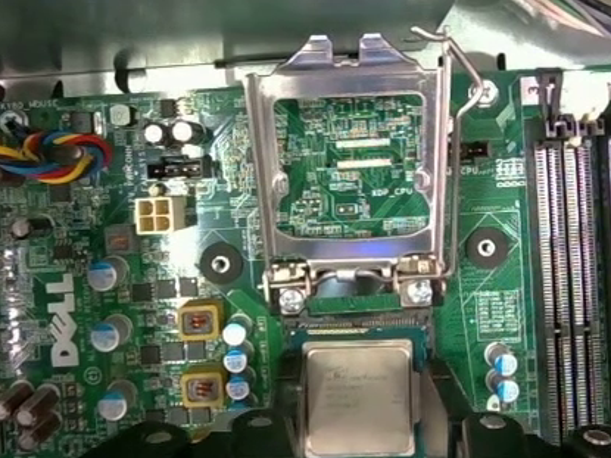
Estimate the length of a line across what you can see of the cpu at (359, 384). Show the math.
True size ≈ 3.3 cm
Edges: (358, 341), (361, 457)
Apparent size = √((361 - 358)² + (457 - 341)²) = 116 px
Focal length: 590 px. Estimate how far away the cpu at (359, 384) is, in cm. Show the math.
Distance from the camera = focal length × true size / apparent size = 590 × 3.3 / 116 = 16.8 cm
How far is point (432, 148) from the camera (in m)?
0.143
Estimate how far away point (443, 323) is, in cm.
16.7
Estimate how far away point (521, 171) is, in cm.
16.6
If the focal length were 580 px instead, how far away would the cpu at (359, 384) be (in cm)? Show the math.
Distance from the camera = focal length × true size / apparent size = 580 × 3.3 / 116 = 16.5 cm
